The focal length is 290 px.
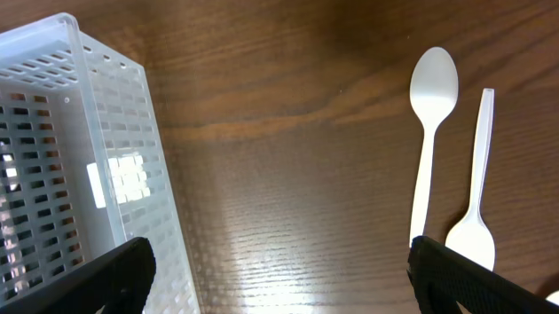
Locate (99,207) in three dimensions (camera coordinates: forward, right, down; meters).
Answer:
(0.286, -0.181, 0.051)

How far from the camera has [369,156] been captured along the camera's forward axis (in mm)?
249

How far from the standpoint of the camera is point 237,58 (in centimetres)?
25.9

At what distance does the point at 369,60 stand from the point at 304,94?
2.40 inches

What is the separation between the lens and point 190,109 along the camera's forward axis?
0.27 meters

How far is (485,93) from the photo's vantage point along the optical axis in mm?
232

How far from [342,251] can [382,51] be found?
0.578ft

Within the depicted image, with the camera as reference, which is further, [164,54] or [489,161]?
[164,54]

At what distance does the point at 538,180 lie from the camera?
0.758ft

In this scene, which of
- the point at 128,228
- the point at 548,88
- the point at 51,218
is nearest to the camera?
the point at 128,228

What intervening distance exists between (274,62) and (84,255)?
0.27 metres

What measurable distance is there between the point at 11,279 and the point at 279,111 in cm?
25.4

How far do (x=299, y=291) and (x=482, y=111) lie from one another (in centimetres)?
22.0

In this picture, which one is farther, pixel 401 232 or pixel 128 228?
pixel 401 232

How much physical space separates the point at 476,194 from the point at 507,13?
145 millimetres

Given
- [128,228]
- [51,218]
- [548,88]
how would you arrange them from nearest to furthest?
[128,228] < [548,88] < [51,218]

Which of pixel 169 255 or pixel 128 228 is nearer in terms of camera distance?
pixel 128 228

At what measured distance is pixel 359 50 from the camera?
24.4cm

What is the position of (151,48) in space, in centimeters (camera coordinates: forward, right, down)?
(27.1, -12.2, -10.4)

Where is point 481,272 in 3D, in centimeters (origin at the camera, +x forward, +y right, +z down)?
(6.8, 4.7, 2.7)

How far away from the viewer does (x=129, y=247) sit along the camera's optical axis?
0.271 feet

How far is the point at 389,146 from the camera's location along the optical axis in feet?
0.81

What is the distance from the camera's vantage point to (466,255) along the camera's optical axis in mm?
237
